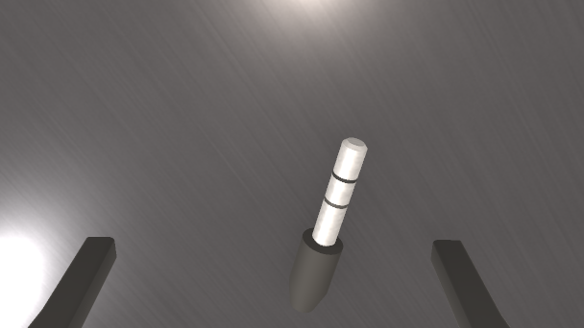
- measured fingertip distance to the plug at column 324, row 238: 1.4 cm
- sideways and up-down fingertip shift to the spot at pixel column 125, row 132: left 3.9 cm and up 2.9 cm
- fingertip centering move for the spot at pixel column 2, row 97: left 7.0 cm and up 3.9 cm
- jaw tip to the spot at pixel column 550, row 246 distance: 7.6 cm
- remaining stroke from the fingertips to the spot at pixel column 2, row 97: 1.0 cm
